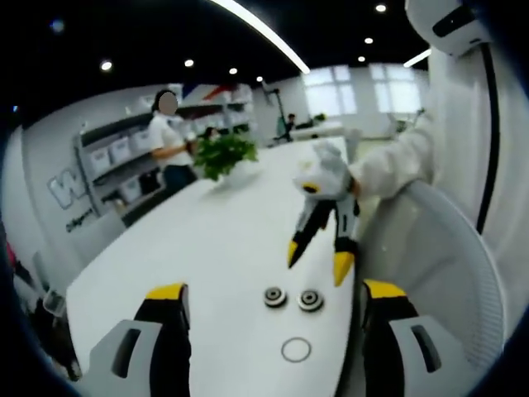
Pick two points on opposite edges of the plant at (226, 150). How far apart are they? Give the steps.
True span ≈ 30.3 cm
Opposite edges: (196, 166), (248, 140)
Apparent span = sqrt((248 - 196)^2 + (166 - 140)^2) = 58 px
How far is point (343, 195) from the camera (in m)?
0.24
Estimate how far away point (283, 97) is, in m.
4.72
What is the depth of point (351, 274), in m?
0.30
